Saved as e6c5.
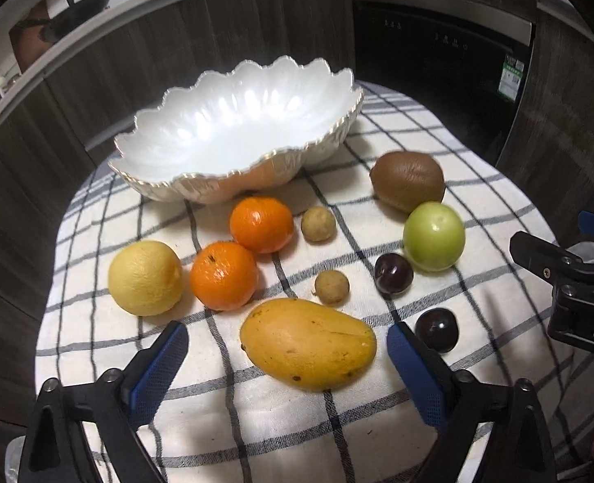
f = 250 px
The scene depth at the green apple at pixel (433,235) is 5.7 inches.
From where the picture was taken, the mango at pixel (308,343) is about 4.6 inches away.
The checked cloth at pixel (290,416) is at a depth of 4.7 inches.
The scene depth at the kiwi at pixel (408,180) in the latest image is 6.7 inches.
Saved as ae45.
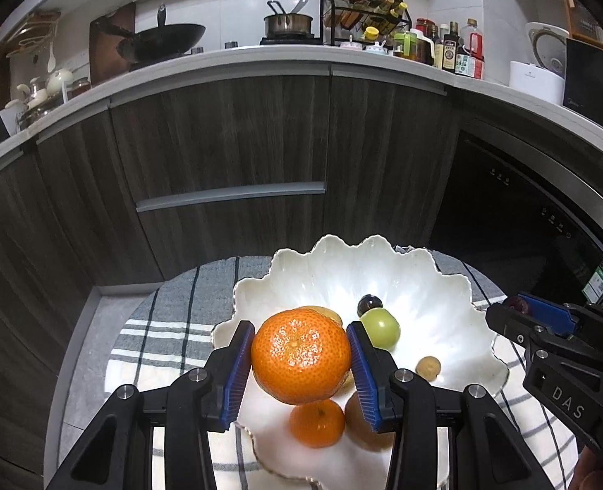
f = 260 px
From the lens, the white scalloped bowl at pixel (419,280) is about 11.4 inches away.
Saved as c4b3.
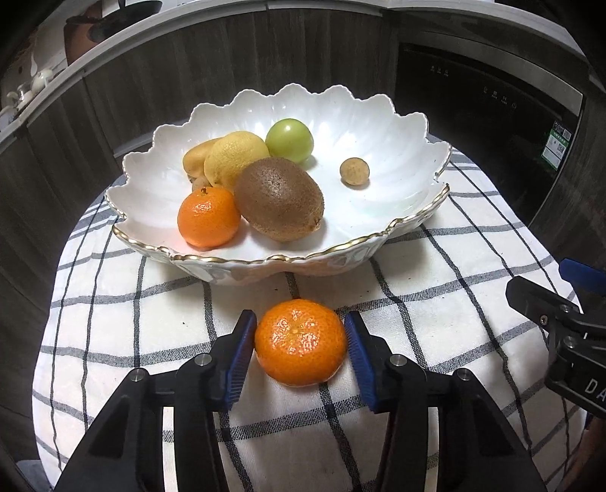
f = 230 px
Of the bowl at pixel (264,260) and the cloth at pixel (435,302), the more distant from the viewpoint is the cloth.
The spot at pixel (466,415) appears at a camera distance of 1.7 inches.
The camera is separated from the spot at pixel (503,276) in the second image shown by 19.6 inches.
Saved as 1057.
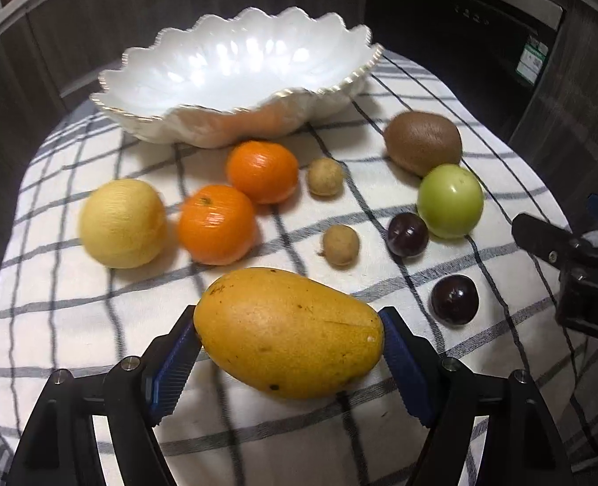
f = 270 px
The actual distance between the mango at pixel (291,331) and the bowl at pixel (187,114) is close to 5.1 inches.
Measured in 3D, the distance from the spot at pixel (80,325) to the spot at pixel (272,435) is 5.4 inches.
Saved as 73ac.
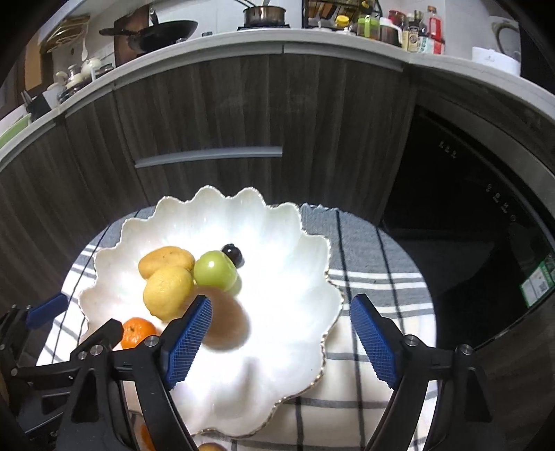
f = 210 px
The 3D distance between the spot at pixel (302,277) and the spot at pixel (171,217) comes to 7.5 inches.
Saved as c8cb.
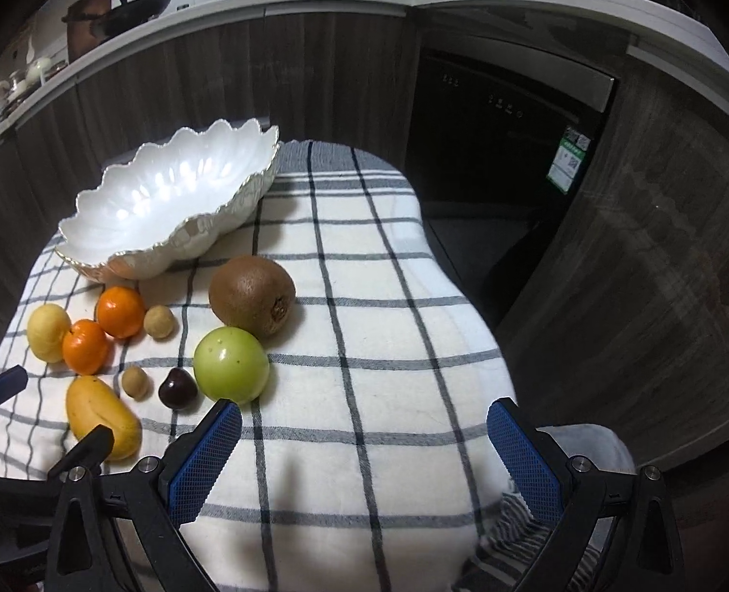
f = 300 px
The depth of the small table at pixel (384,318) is 8.7 inches.
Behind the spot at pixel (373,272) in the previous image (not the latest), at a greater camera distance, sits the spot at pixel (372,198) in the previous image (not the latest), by 19.9 inches.
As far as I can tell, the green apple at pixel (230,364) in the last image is 5.8 inches from the camera.
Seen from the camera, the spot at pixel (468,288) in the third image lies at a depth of 5.5 inches.
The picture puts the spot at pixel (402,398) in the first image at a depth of 4.7 inches.
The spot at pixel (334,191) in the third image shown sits 7.8 inches from the camera.
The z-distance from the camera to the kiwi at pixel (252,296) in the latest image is 6.8 inches.
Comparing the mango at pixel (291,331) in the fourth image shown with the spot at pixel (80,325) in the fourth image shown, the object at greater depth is the spot at pixel (80,325) in the fourth image shown.
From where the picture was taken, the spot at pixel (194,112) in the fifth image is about 21.5 inches away.
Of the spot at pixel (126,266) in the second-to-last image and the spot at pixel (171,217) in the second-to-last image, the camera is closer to the spot at pixel (126,266) in the second-to-last image.
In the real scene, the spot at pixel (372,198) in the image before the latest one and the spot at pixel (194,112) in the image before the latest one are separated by 27.8 inches, point to point.
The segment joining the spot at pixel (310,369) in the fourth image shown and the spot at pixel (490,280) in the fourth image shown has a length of 5.6 inches.
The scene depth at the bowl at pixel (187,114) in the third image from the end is 5.4 inches.
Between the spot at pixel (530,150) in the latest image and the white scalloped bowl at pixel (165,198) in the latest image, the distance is 20.1 inches.
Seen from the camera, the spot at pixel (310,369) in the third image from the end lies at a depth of 3.6 inches.
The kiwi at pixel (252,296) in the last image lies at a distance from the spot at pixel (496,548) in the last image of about 8.4 inches.
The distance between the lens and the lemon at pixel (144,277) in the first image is 5.4 inches.
